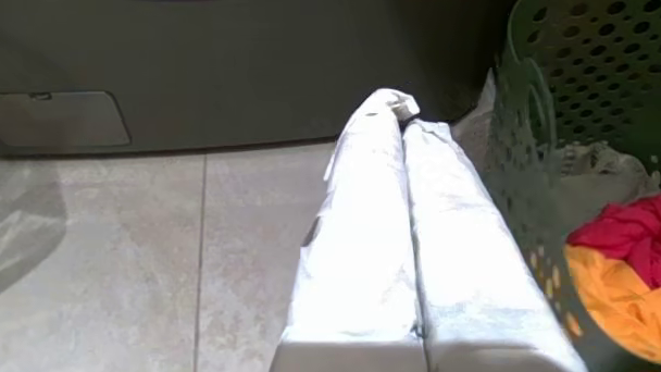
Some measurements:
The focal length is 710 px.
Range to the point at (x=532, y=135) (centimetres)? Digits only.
58.3
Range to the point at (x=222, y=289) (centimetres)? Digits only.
84.1
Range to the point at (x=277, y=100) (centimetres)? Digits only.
85.0
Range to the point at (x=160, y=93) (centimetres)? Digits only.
81.4
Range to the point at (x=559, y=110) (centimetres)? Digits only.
83.8
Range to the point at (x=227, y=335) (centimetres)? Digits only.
81.3
